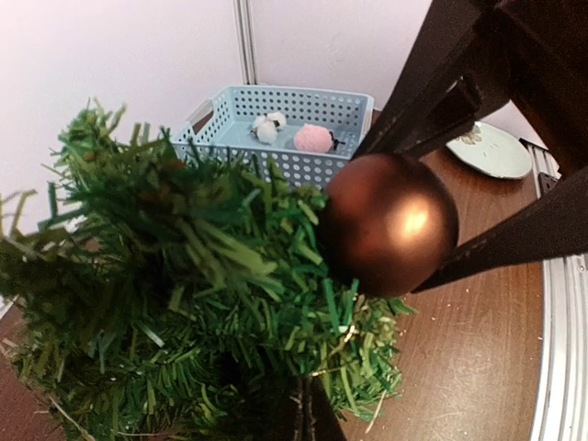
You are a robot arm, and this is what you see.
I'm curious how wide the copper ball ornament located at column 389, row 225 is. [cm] The copper ball ornament located at column 389, row 225: about 4.2 centimetres.
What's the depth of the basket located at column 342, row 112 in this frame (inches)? Estimated at 21.2 inches.
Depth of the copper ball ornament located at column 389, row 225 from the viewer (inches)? Maybe 3.2 inches.
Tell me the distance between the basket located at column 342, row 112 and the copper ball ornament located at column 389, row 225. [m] Close to 0.510 metres.
